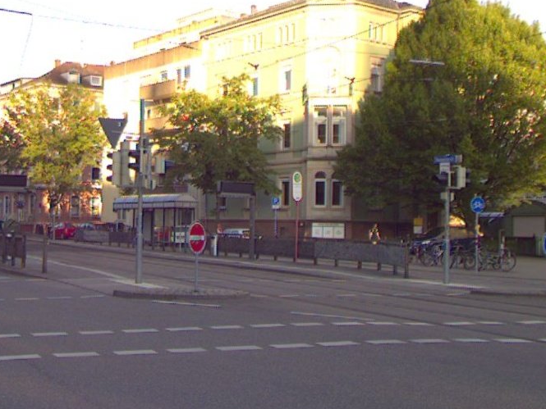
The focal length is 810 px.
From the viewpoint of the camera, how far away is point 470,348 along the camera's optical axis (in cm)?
1006

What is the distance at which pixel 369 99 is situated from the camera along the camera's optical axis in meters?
49.6

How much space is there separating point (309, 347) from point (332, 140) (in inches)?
1792

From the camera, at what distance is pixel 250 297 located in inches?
601

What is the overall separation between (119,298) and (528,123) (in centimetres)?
3753

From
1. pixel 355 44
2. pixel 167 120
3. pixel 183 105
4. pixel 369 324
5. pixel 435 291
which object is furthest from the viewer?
pixel 167 120

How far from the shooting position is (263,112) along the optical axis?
58.8 m

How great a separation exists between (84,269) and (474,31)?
113 feet

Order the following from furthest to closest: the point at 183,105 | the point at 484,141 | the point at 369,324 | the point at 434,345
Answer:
the point at 183,105, the point at 484,141, the point at 369,324, the point at 434,345

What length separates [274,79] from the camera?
58241 millimetres

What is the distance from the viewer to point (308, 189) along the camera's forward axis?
5474 cm

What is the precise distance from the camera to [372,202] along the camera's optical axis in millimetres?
57848

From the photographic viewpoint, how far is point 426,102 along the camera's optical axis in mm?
46432

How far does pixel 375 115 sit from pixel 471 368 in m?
39.4

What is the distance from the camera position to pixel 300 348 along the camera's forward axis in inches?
380

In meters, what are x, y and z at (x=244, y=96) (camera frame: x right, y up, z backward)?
(-1.98, 6.74, -53.28)

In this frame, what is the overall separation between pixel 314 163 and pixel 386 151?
805cm

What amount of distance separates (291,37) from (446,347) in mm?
48586

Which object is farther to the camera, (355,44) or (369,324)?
(355,44)

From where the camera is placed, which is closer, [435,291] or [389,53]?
[435,291]

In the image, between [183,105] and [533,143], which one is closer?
[533,143]

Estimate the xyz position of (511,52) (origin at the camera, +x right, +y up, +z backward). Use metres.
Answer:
(12.74, 8.09, -48.38)

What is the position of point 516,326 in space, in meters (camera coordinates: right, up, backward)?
(3.46, -1.73, -12.86)
